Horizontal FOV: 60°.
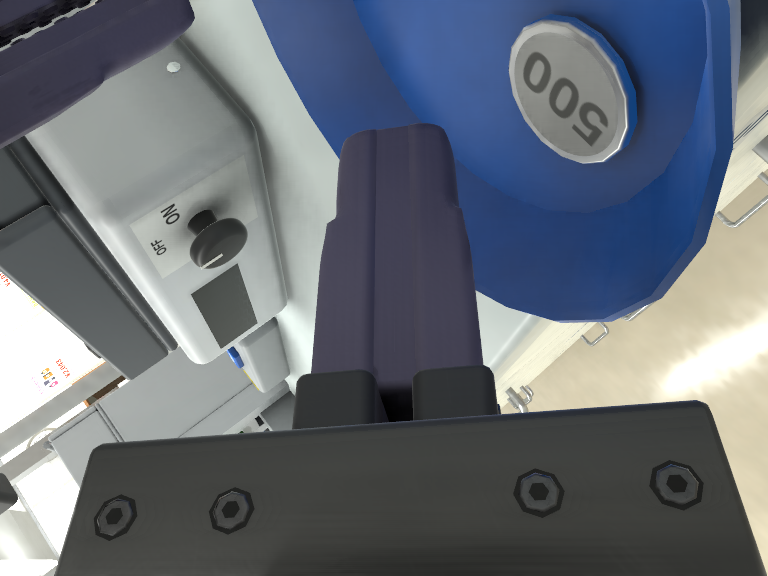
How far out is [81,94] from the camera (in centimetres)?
11.7

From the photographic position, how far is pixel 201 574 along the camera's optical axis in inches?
2.57

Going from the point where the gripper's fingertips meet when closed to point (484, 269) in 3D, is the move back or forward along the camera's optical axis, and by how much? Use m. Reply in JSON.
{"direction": "forward", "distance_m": 0.021}

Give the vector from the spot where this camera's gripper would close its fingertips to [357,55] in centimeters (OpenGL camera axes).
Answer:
(-0.9, 3.2, -3.2)

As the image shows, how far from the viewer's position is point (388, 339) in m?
0.09

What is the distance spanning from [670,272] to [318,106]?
103 millimetres

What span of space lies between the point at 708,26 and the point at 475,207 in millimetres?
89

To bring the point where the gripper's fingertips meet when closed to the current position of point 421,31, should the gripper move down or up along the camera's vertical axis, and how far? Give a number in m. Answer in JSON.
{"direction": "up", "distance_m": 0.029}

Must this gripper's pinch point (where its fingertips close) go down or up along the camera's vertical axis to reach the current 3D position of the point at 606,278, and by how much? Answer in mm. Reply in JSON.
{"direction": "down", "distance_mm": 23}

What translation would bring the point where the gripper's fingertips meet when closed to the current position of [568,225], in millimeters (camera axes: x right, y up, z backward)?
(34, -12, -5)

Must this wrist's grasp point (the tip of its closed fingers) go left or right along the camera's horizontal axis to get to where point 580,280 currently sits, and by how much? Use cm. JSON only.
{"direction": "right", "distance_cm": 3.4}

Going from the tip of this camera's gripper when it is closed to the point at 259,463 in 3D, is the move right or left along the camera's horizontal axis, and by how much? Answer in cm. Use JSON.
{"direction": "left", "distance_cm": 1.6}

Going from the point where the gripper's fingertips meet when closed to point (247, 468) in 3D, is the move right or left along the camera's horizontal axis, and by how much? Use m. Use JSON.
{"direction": "left", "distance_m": 0.018}

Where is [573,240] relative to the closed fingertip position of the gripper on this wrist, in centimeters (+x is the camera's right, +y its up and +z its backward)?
(3.5, -1.5, -0.3)

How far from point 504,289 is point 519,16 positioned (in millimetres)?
56

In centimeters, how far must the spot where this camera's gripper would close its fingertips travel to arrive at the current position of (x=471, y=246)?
3.4

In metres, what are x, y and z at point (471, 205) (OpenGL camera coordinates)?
(0.021, 0.019, -0.155)

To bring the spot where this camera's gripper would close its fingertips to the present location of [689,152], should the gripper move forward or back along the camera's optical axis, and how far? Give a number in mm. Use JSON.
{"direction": "back", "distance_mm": 33}

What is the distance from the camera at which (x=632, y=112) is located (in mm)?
103

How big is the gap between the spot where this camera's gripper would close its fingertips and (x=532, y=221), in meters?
0.03
